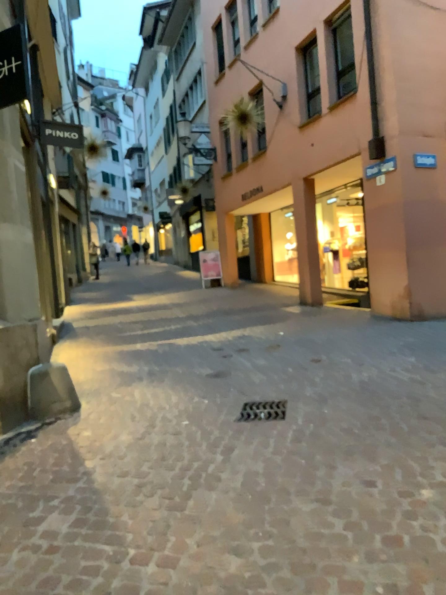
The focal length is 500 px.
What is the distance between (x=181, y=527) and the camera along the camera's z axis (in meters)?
2.34

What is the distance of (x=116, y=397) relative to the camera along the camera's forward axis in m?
4.44

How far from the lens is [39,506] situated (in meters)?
2.63

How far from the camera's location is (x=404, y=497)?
2406 mm

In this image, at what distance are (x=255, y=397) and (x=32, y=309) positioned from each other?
2089mm

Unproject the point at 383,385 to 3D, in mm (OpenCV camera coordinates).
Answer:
(1369, 805, 4234)

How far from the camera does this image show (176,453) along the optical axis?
3178mm

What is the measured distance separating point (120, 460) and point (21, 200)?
8.19 ft

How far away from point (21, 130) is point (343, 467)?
373cm

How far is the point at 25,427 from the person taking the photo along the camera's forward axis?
3.76 m

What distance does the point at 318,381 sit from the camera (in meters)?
4.60

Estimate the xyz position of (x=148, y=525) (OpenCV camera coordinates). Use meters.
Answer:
(-0.35, 1.12, 2.38)

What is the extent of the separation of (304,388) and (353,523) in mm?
2214

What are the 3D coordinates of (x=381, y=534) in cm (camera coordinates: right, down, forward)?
(68, 104, 213)

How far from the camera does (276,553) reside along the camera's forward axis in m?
2.07

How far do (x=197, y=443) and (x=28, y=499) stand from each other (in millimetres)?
1080

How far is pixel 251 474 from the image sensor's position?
2.82 meters
